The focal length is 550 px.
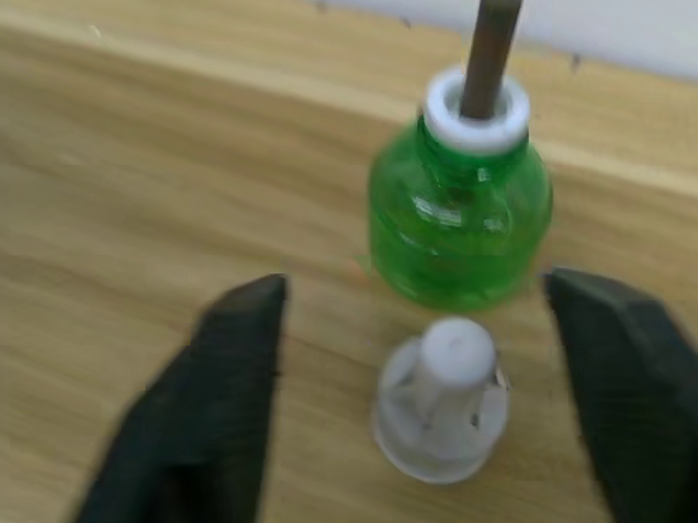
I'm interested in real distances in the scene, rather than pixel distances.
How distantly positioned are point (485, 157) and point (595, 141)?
8.9cm

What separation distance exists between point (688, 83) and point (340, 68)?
0.400ft

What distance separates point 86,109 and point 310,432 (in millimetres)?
130

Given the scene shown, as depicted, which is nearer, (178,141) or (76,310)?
(76,310)

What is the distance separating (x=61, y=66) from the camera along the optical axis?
192mm

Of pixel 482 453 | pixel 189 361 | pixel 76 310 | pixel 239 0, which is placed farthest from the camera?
pixel 239 0

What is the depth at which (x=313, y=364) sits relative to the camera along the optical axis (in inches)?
5.12

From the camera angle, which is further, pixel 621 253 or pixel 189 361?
pixel 621 253

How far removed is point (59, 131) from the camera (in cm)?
17.4

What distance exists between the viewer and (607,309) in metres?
0.081

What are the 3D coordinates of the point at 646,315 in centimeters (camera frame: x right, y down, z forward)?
(4.2, 0.8, 7.7)

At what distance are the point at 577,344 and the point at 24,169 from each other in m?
0.159

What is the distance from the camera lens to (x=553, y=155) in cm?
16.6

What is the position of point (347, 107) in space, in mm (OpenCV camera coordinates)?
(0, -51, 179)

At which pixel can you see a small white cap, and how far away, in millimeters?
(440, 399), 99 millimeters

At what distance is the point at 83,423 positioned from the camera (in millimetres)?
125

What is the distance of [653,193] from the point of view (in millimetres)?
159

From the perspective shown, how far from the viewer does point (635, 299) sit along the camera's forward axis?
81mm
